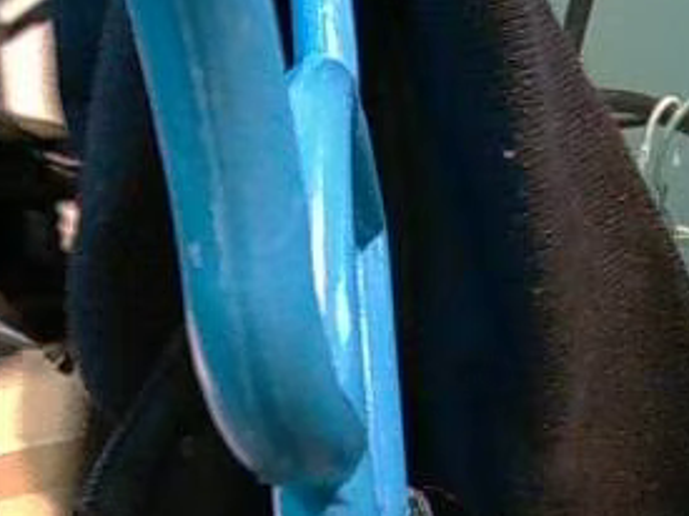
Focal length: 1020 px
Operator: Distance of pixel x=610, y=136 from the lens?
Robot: 12.3 cm
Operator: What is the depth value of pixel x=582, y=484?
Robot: 12.0 cm
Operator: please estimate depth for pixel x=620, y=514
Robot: 12.1 cm
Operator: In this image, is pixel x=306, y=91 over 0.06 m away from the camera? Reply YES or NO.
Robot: YES
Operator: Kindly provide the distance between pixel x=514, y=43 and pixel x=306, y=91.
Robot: 4.2 cm
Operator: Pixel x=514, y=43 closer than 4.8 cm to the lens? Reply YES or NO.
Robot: NO
